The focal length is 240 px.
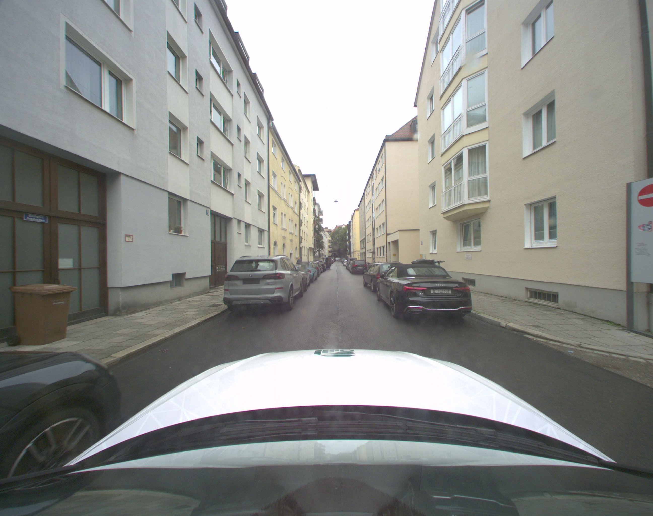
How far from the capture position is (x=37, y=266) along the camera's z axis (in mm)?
5058

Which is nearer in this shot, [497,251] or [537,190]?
[537,190]

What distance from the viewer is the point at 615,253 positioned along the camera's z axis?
203 inches

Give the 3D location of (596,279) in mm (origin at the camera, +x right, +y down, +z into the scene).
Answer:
(6006, 513, 5535)

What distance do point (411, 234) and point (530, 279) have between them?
1516 centimetres

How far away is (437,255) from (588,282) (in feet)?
27.5

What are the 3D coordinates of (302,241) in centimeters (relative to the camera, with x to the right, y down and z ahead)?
(-483, -243, 4068)

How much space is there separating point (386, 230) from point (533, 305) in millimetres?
21853

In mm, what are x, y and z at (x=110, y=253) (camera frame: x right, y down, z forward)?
(-5952, -94, 6585)

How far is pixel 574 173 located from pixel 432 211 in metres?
8.75

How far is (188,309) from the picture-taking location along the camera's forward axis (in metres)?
7.51

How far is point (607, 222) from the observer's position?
5235 mm

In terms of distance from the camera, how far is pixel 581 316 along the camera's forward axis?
18.6 ft

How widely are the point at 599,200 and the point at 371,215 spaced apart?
3541 centimetres

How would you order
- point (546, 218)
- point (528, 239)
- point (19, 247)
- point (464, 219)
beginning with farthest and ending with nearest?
point (464, 219) > point (528, 239) > point (546, 218) > point (19, 247)

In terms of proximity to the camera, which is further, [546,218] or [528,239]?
[528,239]

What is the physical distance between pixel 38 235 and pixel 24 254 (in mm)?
441

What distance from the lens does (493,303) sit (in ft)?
24.6

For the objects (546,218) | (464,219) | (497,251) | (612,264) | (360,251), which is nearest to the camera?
(612,264)

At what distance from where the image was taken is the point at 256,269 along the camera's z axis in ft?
25.5

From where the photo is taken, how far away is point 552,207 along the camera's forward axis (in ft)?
22.6

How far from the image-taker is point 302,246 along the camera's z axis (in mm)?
41176

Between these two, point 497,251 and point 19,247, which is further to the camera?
point 497,251
